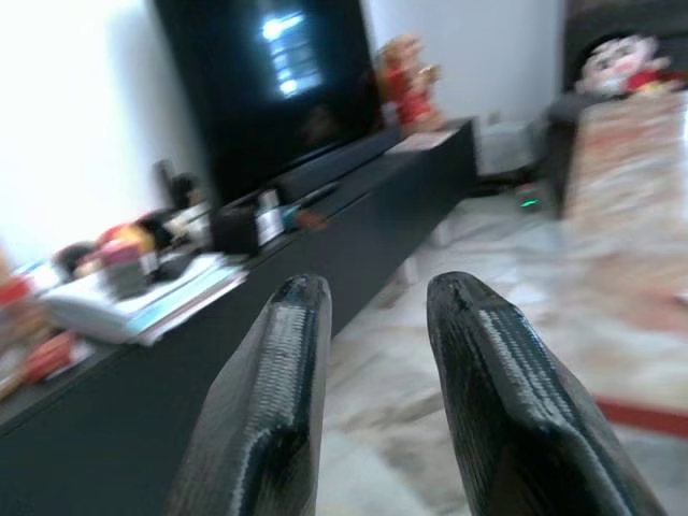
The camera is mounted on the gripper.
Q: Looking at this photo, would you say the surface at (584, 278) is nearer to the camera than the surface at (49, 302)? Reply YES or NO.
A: YES.
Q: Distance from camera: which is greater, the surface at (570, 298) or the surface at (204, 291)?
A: The surface at (204, 291).
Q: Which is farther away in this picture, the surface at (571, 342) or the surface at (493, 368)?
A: The surface at (571, 342).
